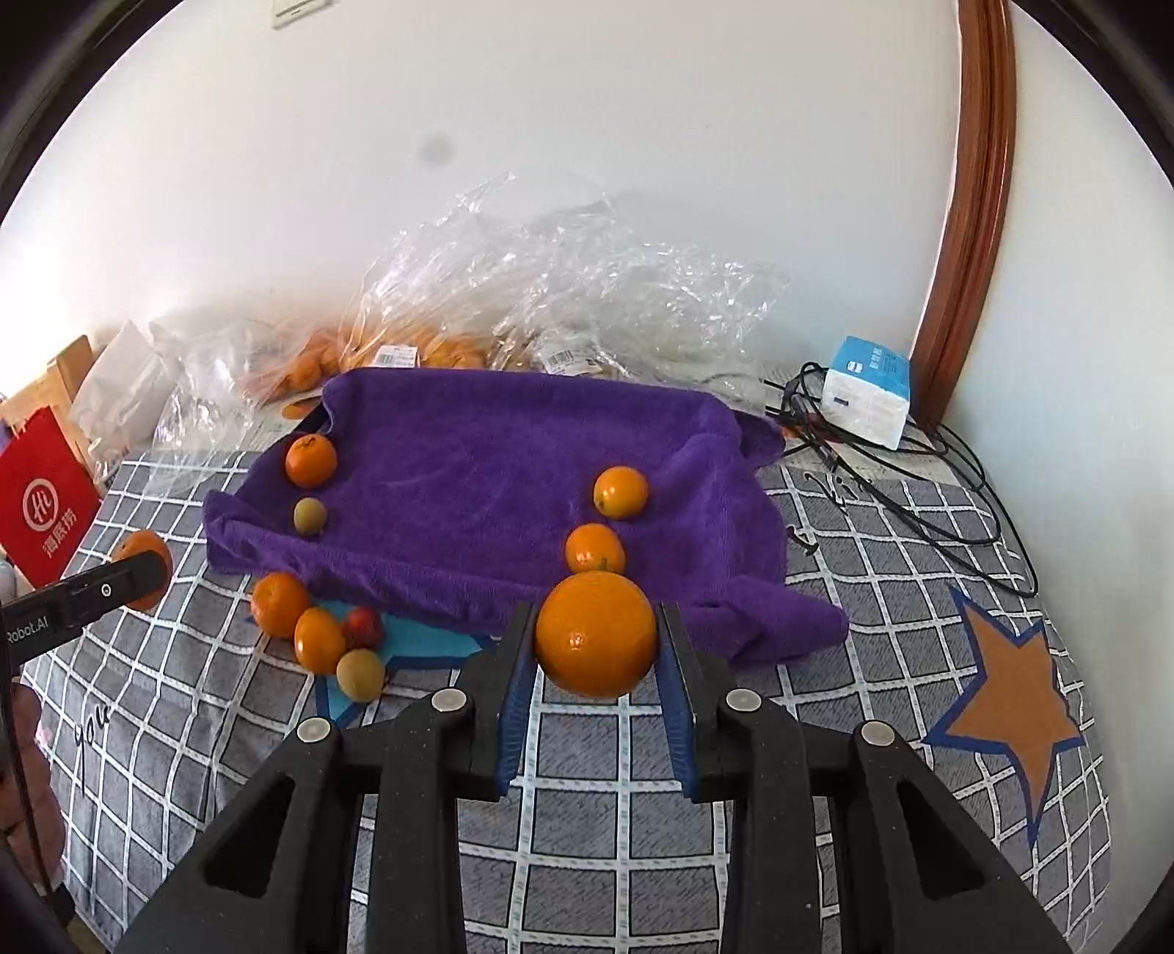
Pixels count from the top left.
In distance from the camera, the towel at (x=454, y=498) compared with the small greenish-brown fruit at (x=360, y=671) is farther.
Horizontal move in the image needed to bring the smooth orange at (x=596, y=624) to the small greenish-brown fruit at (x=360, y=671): left.
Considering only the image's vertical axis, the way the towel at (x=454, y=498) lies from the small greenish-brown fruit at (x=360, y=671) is up.
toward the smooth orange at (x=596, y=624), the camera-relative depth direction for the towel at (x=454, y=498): closer
